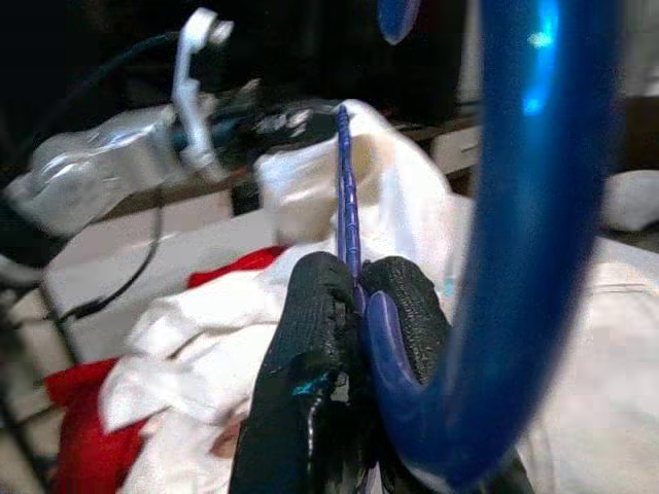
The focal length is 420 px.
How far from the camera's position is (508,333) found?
5.7cm

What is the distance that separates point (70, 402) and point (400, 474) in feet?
1.326

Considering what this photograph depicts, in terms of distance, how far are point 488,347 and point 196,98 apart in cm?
29.1

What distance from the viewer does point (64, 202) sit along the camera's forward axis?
0.995ft

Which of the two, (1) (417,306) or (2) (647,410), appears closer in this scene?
(1) (417,306)

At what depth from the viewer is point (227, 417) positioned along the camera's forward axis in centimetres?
29.9

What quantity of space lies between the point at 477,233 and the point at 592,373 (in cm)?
25.1

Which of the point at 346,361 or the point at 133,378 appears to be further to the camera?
the point at 133,378

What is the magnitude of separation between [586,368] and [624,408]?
2.8 cm

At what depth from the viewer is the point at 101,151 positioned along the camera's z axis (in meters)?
0.294

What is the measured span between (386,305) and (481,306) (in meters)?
0.016

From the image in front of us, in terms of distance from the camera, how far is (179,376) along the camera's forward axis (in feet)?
1.036

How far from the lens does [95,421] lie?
12.90 inches

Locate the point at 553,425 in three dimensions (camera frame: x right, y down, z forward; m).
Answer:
(0.130, 0.103, 0.237)

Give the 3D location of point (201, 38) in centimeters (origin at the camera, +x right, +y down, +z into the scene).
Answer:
(-8.4, -13.9, 27.7)

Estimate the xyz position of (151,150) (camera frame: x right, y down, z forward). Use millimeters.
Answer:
(-129, -69, 305)

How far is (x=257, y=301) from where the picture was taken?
1.148 ft

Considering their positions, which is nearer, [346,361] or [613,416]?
[346,361]

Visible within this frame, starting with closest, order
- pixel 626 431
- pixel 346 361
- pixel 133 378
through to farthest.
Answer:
pixel 346 361
pixel 626 431
pixel 133 378

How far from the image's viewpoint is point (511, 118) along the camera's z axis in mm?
55

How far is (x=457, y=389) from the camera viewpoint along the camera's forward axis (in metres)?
0.061

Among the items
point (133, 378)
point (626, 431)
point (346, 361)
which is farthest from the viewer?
point (133, 378)
